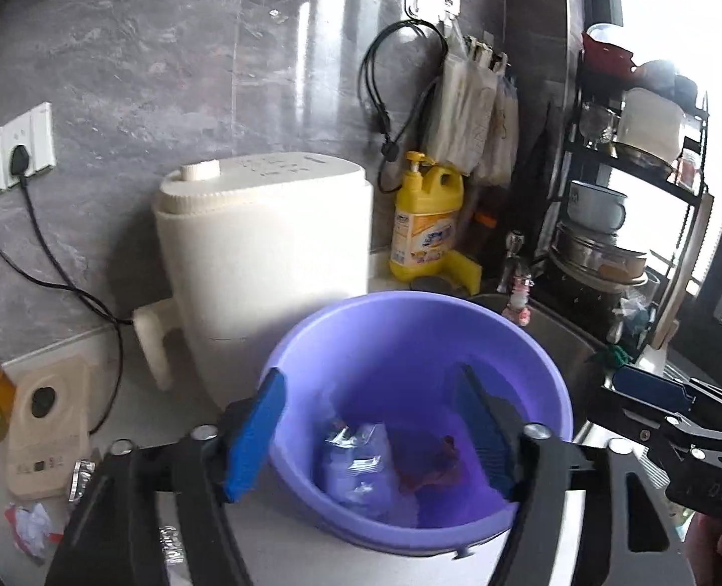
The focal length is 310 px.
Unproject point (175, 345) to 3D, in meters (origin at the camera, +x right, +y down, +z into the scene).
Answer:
(-0.284, 0.080, 0.408)

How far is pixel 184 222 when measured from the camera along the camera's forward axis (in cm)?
18.7

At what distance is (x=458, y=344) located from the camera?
0.25m

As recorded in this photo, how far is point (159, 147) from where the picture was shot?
0.986 feet

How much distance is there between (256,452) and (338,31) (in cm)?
51.3

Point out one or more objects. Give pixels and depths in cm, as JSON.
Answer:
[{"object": "purple bucket", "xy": [546, 373], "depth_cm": 17.9}]

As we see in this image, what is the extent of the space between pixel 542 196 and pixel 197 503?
0.70 meters

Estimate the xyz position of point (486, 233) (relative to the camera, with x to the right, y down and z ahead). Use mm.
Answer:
(282, -135, 648)

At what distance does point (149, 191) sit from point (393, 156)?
1.230ft

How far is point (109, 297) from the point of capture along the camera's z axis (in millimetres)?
340

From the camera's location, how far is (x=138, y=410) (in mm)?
299

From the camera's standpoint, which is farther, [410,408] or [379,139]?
[379,139]

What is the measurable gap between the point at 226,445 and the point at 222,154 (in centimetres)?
39.6

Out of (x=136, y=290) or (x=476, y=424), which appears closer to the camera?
(x=476, y=424)

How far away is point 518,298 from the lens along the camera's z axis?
1.495 feet

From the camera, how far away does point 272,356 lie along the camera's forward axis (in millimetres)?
189

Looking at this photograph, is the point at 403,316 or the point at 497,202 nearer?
the point at 403,316

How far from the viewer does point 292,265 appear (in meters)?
0.24
